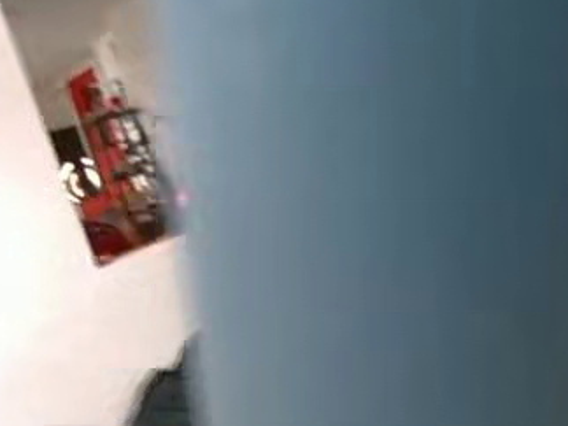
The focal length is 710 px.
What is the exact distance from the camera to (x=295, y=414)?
5.8 cm

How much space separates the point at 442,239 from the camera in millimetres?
51

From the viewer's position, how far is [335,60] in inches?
2.06

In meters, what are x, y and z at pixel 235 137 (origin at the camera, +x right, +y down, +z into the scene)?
(-0.004, -0.006, 0.057)

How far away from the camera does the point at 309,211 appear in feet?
0.18

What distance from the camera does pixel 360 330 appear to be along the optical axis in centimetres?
5.3

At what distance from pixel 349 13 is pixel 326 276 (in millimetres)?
19

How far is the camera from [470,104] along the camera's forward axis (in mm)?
50

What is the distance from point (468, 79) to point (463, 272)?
1.3 cm

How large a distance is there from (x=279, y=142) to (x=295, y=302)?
1.2cm

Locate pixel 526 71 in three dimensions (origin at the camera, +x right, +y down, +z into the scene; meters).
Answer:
(0.017, -0.010, 0.049)

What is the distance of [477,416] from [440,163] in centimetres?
1.9

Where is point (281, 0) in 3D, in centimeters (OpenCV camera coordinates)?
(0.0, -1.5, 5.4)

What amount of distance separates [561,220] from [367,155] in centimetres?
1.5

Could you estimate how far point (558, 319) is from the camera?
0.05 metres

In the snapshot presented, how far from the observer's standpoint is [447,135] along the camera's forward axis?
50 millimetres

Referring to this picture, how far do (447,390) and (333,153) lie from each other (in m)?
0.02

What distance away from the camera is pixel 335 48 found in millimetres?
52
